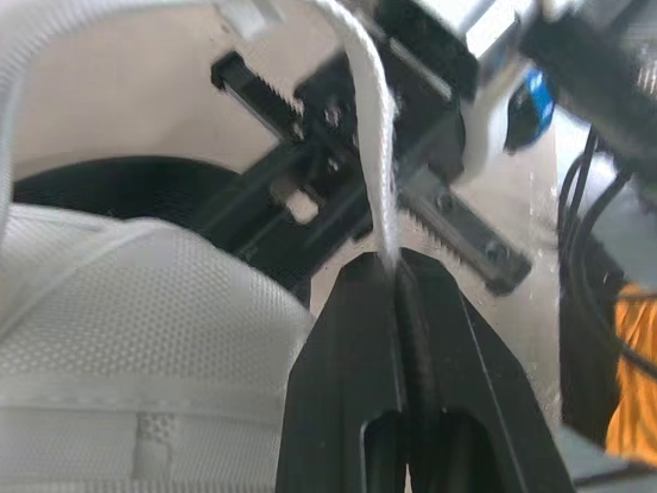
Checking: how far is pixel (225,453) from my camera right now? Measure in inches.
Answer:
3.2
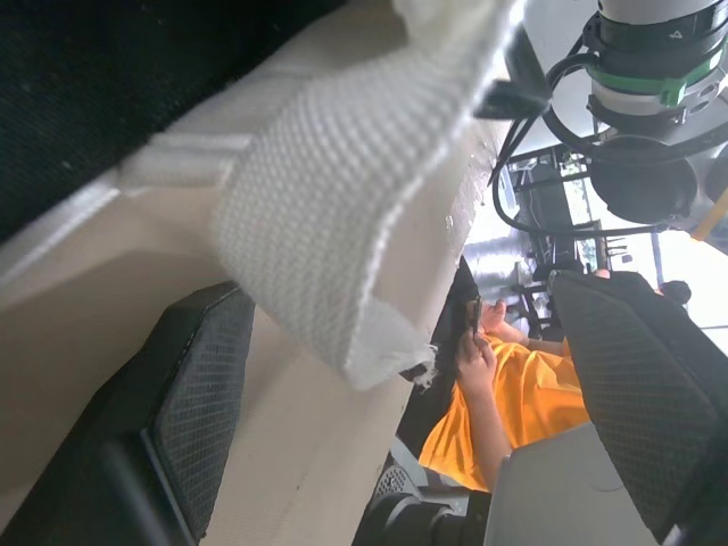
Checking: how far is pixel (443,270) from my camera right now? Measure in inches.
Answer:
8.5
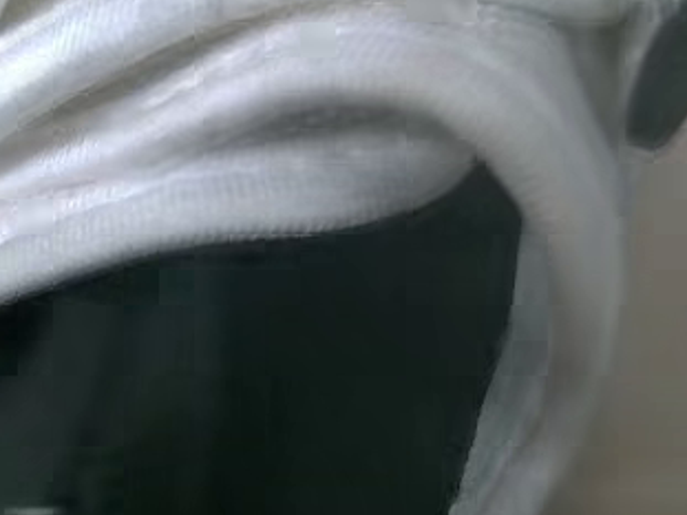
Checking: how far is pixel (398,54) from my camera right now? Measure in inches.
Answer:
3.1
